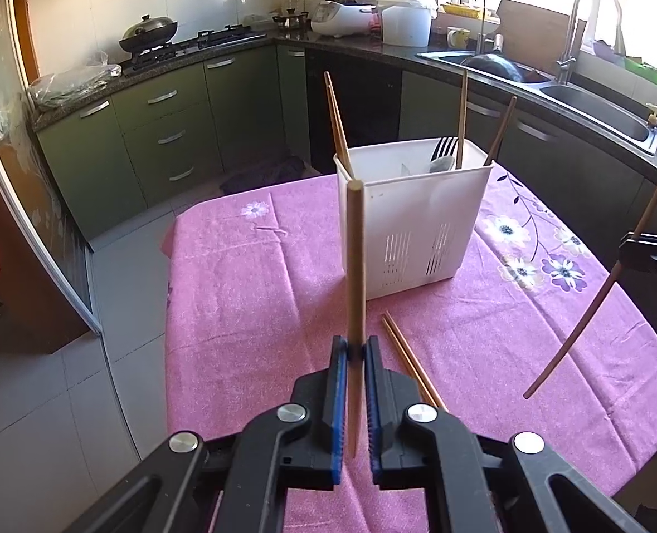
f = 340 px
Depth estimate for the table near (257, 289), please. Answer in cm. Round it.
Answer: 40 cm.
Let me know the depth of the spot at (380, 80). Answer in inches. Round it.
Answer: 43 in.
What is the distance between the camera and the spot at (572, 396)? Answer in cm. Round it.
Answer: 27 cm.
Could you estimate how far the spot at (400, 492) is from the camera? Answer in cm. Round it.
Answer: 23 cm.
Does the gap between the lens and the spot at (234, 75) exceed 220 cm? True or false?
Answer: False.
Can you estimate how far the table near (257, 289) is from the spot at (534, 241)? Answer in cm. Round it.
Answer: 39 cm.
